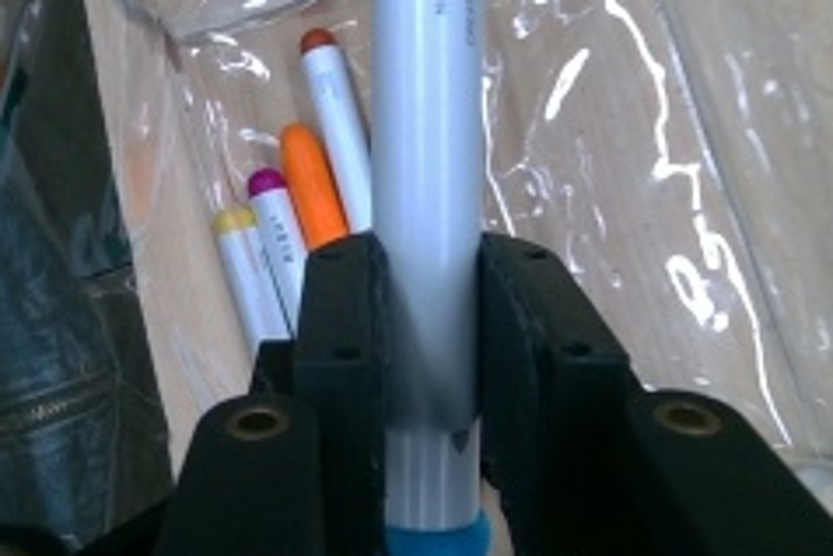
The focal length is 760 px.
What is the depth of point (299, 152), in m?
0.282
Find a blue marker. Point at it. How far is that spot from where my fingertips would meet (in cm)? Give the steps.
Where the fingertips would meet: pixel (423, 285), depth ≈ 11.2 cm
Blue marker: pixel (411, 43), depth ≈ 10.1 cm
Forward = object depth − fingertip depth = 10.1 − 11.2 = -1.1 cm
Right of the fingertips ≈ -0.2 cm
Down from the fingertips ≈ -3.3 cm
Straight-line distance = √(forward² + right² + down²) = √((-1.1)² + (-0.2)² + (-3.3)²) = 3.5 cm
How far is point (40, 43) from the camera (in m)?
0.309
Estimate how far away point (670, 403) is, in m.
0.072
